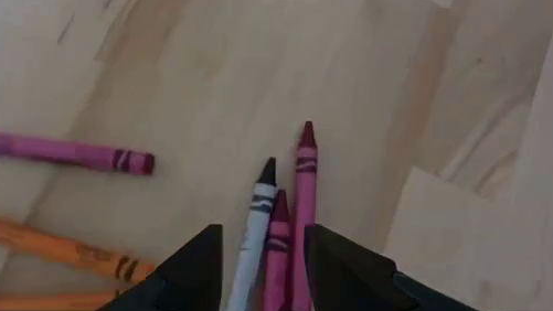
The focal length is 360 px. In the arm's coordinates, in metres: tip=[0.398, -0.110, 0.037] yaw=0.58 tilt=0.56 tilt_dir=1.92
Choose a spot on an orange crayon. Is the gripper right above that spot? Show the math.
Orange crayon: at (65, 250)
Spot straight below the gripper: (251, 246)
Offset right in the picture ≈ -0.069 m
Offset up in the picture ≈ -0.001 m
Picture right, in the arm's axes = (cos(yaw), sin(yaw)) = (cos(0.58), sin(0.58)) = (0.836, 0.548)
Picture up, in the arm's axes = (-sin(yaw), cos(yaw)) = (-0.548, 0.836)
Move = offset right × picture right + offset up × picture up = -0.069 × (0.836, 0.548) + (-0.001) × (-0.548, 0.836) = (-0.057, -0.039) m
New position = tip + move = (0.398, -0.110) + (-0.057, -0.039) = (0.341, -0.149) m
Distance to move = √((-0.057)² + (-0.039)²) = 0.069 m
Lined up (within 0.02 m)? 0.069 ≥ 0.02, so no
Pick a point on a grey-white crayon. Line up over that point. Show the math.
Grey-white crayon: at (264, 189)
Spot straight below the gripper: (251, 246)
Offset right in the picture ≈ 0.005 m
Offset up in the picture ≈ 0.023 m
Picture right, in the arm's axes = (cos(yaw), sin(yaw)) = (cos(0.58), sin(0.58)) = (0.836, 0.548)
Picture up, in the arm's axes = (-sin(yaw), cos(yaw)) = (-0.548, 0.836)
Move = offset right × picture right + offset up × picture up = 0.005 × (0.836, 0.548) + 0.023 × (-0.548, 0.836) = (-0.008, 0.022) m
New position = tip + move = (0.398, -0.110) + (-0.008, 0.022) = (0.390, -0.088) m
Distance to move = √((-0.008)² + 0.022²) = 0.023 m
Lined up already (within 0.02 m)? 0.023 ≥ 0.02, so no
